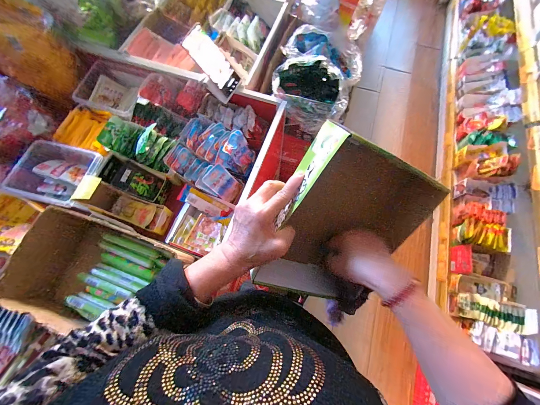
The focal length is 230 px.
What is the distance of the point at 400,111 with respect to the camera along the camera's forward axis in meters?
1.743

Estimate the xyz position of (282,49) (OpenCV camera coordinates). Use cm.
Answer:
(4.1, -51.5, 78.5)

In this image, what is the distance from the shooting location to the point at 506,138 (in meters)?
1.259

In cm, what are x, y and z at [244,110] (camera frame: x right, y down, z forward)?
(-7.7, -27.7, 70.0)

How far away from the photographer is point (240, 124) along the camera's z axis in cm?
69.3

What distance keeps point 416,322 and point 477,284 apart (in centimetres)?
113.9

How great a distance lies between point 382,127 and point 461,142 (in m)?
0.483

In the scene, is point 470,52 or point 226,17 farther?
point 470,52

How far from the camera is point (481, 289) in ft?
3.421

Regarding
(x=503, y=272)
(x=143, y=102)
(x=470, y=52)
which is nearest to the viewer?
(x=143, y=102)

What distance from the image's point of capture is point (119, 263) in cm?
55.8

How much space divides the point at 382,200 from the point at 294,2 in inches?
34.74

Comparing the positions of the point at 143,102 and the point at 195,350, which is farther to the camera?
the point at 143,102

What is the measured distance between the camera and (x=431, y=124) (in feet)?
5.300

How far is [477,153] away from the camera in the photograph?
4.186 feet

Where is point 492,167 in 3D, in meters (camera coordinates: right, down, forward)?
(1.107, -0.174, 1.163)

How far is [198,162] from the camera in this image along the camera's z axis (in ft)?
2.237

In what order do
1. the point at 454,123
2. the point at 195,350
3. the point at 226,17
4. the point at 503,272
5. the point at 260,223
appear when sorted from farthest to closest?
the point at 454,123, the point at 503,272, the point at 226,17, the point at 260,223, the point at 195,350

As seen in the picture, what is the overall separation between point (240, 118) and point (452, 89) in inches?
69.61

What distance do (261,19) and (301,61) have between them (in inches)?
13.38

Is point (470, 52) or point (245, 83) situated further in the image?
point (470, 52)

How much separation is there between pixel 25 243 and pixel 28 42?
0.570 m

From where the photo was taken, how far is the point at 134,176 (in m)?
0.645
